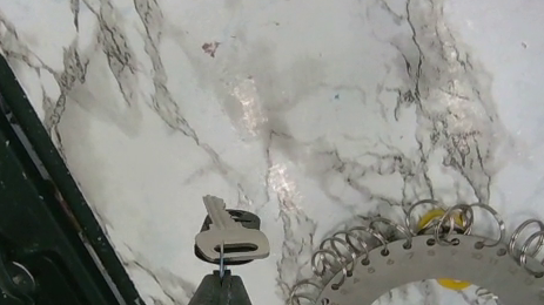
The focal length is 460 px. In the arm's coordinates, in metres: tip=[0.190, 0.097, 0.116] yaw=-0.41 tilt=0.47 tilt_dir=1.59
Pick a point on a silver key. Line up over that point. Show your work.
Silver key: pixel (243, 243)
Spot straight below the gripper: (231, 265)
Gap right in the picture ≈ 0.003 m
Gap up in the picture ≈ 0.008 m
Picture right, in the arm's axes = (cos(yaw), sin(yaw)) = (cos(-0.41), sin(-0.41)) = (0.917, -0.399)
Picture up, in the arm's axes = (-sin(yaw), cos(yaw)) = (0.399, 0.917)
Move = gap right · picture right + gap up · picture up = 0.003 · (0.917, -0.399) + 0.008 · (0.399, 0.917) = (0.006, 0.006) m
Goal = tip + move = (0.190, 0.097) + (0.006, 0.006) = (0.196, 0.103) m
Distance to move = √(0.006² + 0.006²) = 0.008 m
Lined up before the move (within 0.02 m)? 0.008 < 0.02, so yes
